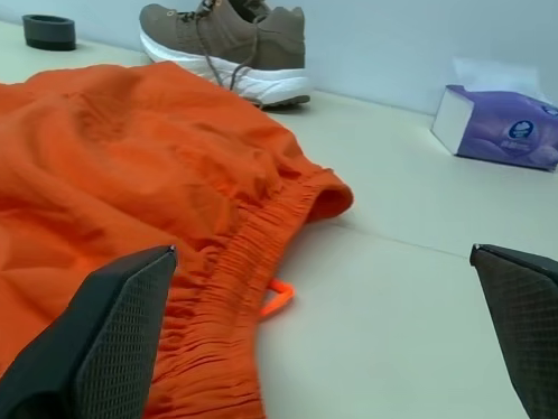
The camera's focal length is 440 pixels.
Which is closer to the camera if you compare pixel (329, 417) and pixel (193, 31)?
Pixel (329, 417)
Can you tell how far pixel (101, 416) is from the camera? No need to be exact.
6cm
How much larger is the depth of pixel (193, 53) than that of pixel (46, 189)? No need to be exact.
31cm
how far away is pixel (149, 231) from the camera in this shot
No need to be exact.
20cm
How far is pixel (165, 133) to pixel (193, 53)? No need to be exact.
26cm
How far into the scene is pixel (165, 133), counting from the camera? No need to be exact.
29cm
